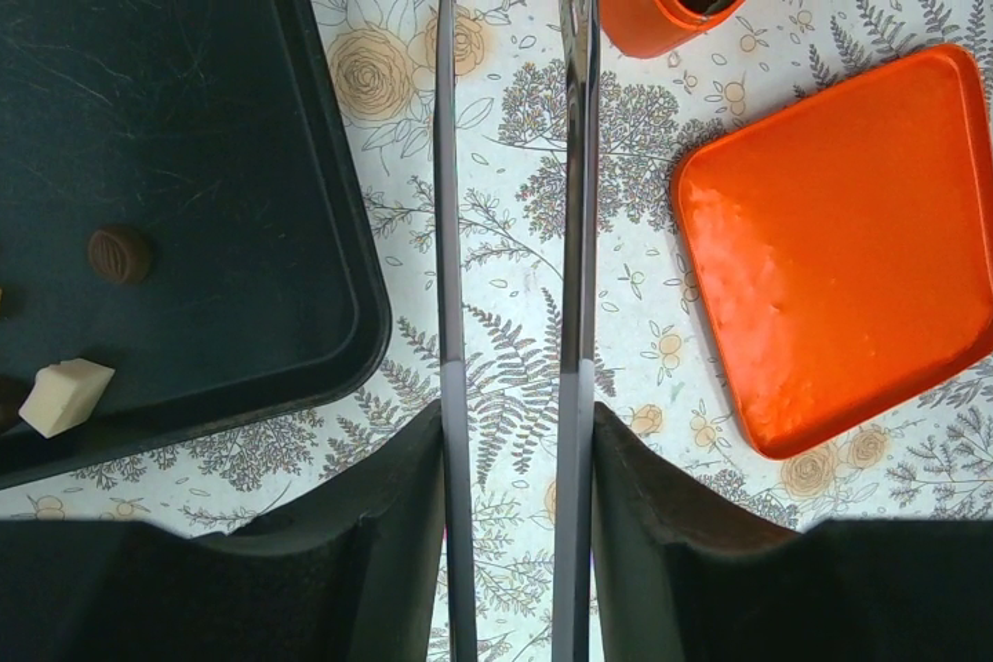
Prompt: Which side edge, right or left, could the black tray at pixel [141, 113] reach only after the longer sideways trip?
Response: Right.

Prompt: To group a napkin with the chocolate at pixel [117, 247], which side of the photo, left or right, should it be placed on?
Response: Left.

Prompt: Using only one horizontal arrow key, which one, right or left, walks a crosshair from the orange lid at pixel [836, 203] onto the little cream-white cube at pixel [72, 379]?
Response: Left.

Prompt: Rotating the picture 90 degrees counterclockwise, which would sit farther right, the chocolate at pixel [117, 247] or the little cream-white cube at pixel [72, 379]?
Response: The little cream-white cube.

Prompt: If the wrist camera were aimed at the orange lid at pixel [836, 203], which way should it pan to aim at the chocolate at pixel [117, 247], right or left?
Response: Left.

